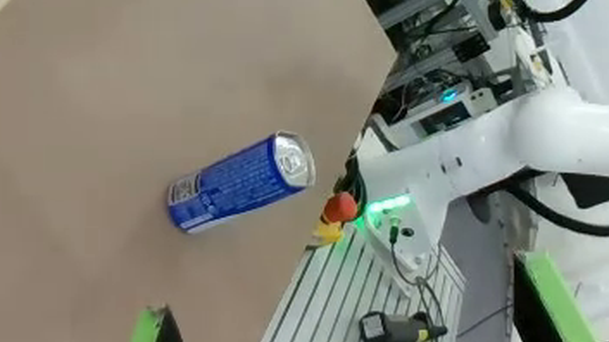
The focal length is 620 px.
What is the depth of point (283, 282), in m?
0.626
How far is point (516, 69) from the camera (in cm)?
271.4
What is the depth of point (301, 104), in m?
0.781
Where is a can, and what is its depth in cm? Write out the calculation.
Location: (268, 171)
Edges: (228, 157), (253, 210)
Span in pixels = sqrt((253 - 228)**2 + (210 - 157)**2) = 59 px
Physical span ~ 4.7 cm
Distance from the camera = focal length * physical span / span in pixels = 620 * 4.7 / 59 = 49.4 cm
